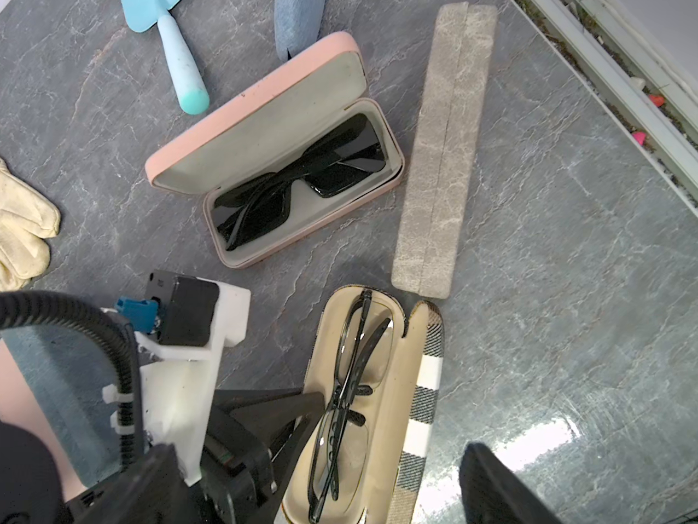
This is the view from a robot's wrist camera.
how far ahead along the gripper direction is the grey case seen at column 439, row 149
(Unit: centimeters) Around 15.0 cm.
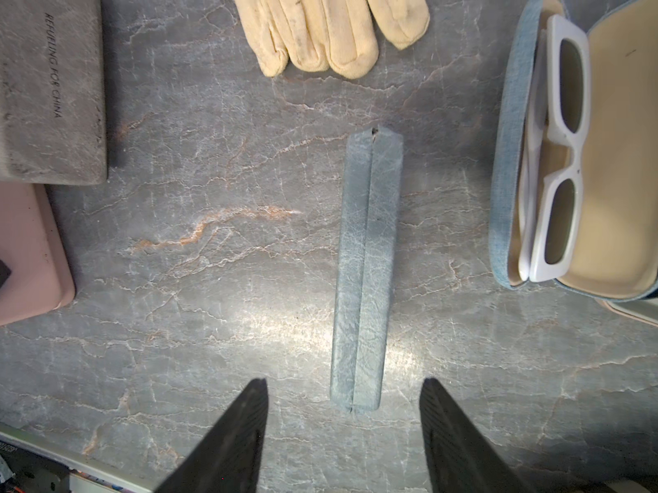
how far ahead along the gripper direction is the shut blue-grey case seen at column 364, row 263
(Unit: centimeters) Around 7.7 cm.
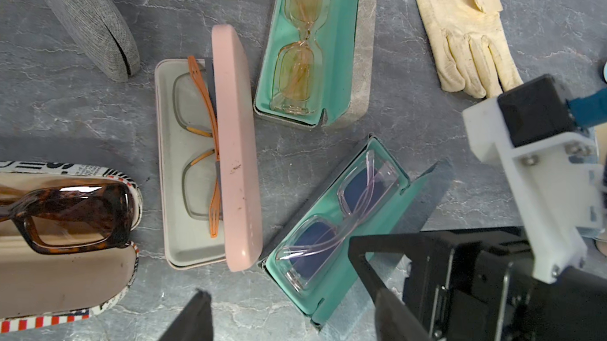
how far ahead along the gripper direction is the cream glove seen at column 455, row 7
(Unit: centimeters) Around 35.6 cm.
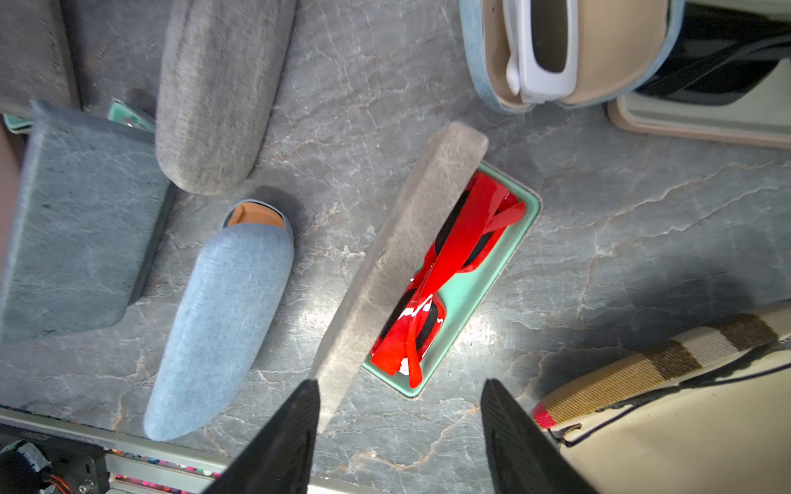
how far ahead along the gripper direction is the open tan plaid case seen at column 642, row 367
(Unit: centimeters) Around 4.0 cm.
